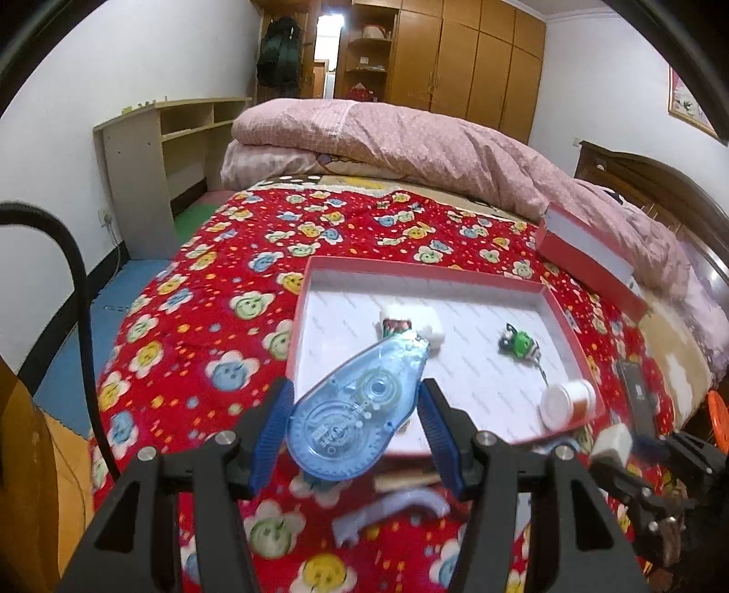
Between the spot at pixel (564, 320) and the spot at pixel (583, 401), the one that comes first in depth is the spot at pixel (583, 401).
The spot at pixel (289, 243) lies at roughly 34.2 centimeters from the camera.
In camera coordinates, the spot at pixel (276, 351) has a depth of 21.4 centimeters.
